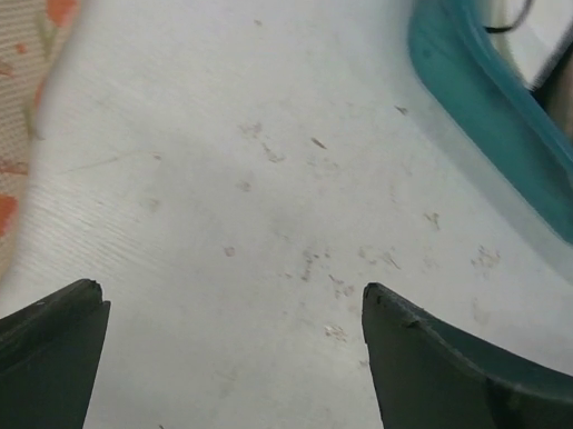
From the camera's point of view, which is nearer: the teal bin seen at (491,108) or the surface at (139,201)?
1: the teal bin seen at (491,108) 2: the surface at (139,201)
2
Checking: how far is the surface at (288,37) from my camera right now?
1: 11.5 cm 2: 6.4 cm 3: 20.5 cm 4: 36.7 cm
4
Between the surface at (288,37) and the surface at (506,106), how far is it?
1: 18.5 cm 2: 29.4 cm
1
What depth does the camera see the surface at (428,418) at?
1: 9.4 cm 2: 15.0 cm
1
Who is nearer to the camera, the surface at (129,97) or the surface at (385,173)?
1: the surface at (385,173) 2: the surface at (129,97)
2
how far away is the surface at (385,173) from the teal bin seen at (491,108)
1: 5.8 cm 2: 1.7 cm 3: 10.6 cm 4: 3.1 cm
3
In this picture, how far from the camera is the surface at (506,106)?
1: 40.6 cm 2: 21.0 cm 3: 78.4 cm
1
